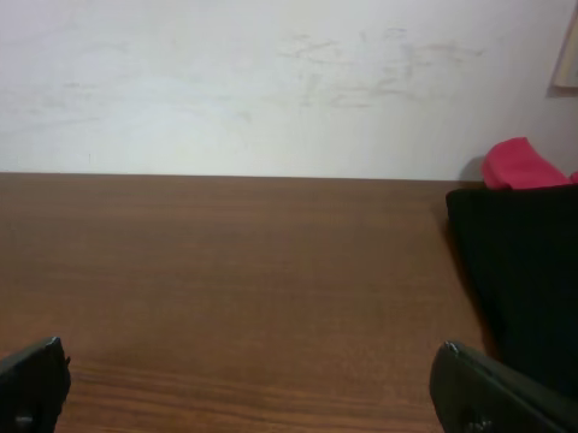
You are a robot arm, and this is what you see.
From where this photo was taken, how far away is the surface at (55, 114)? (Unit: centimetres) 58.7 centimetres
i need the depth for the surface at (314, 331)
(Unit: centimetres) 34.4 centimetres
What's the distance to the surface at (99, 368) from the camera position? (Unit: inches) 11.7 inches
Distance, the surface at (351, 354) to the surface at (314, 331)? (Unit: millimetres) 37 millimetres
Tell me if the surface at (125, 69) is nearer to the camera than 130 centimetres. Yep
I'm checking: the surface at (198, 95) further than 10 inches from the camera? Yep
